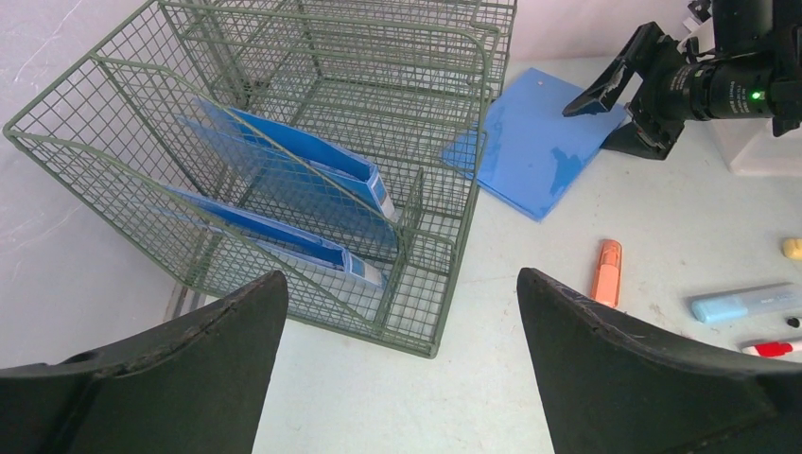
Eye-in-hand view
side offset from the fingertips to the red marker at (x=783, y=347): right: 36 centimetres
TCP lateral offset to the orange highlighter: right: 22 centimetres
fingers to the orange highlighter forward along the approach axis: 16 centimetres
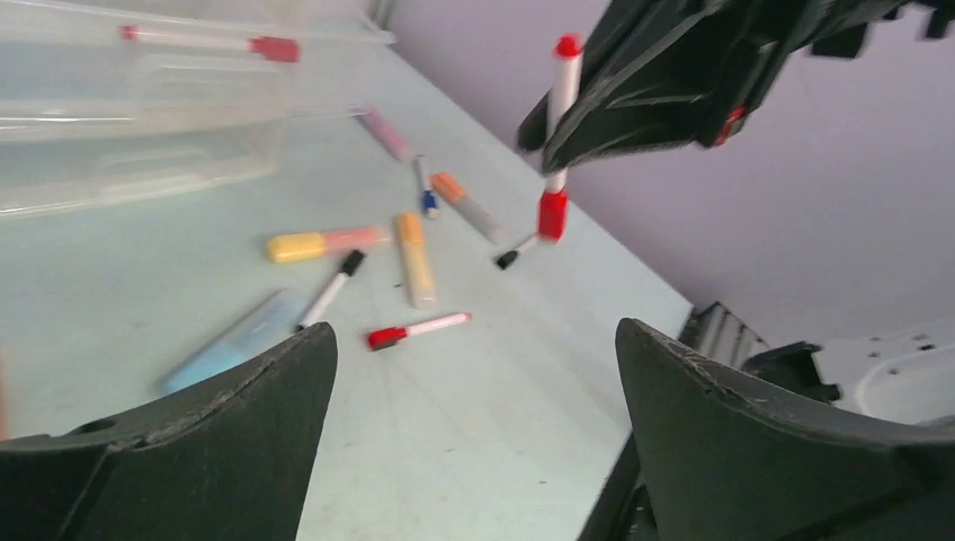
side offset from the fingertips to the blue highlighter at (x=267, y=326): left: 15 centimetres
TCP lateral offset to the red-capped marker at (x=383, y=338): left: 8 centimetres
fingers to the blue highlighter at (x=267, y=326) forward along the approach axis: 11 centimetres
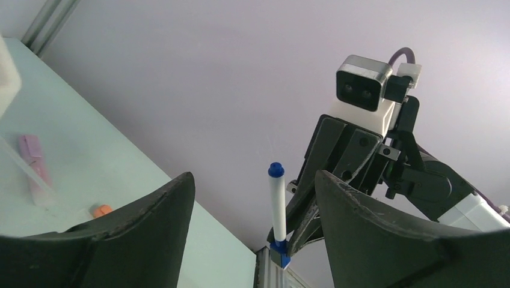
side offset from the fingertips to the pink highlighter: left: 32 centimetres
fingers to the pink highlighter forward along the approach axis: 14 centimetres
